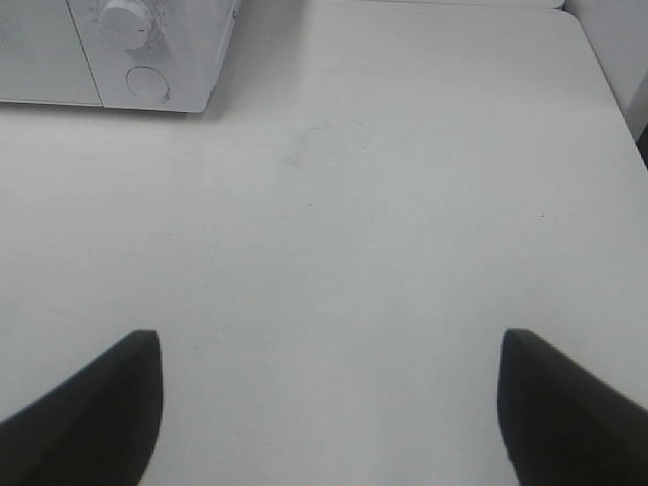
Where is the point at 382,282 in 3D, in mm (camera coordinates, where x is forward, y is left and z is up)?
(428, -43, -29)

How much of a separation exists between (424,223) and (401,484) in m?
0.202

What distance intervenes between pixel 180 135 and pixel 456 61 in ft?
0.980

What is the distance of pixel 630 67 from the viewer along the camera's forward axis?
1.833 ft

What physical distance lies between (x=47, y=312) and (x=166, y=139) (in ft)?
0.617

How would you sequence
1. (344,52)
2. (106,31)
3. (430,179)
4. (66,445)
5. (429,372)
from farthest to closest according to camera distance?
(344,52) > (430,179) > (106,31) > (429,372) > (66,445)

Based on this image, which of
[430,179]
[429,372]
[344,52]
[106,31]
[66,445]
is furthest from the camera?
[344,52]

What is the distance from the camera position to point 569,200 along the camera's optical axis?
0.484m

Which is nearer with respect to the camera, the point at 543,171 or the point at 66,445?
the point at 66,445

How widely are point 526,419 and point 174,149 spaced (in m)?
0.455

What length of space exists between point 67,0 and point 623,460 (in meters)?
0.486

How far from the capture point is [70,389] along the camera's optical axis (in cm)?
9.2

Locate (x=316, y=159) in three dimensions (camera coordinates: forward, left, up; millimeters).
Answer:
(508, 7, 74)

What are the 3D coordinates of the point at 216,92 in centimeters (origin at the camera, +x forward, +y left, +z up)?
(56.5, 10.6, 14.8)

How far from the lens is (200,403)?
37.0 cm

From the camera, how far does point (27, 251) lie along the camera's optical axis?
44.2cm

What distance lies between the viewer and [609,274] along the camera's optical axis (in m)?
0.437

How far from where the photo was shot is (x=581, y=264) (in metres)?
0.441

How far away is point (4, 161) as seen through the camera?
501 millimetres

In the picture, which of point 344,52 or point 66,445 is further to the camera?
point 344,52

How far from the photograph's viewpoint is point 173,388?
377mm

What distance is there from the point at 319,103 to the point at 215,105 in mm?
101

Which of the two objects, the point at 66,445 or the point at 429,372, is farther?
the point at 429,372
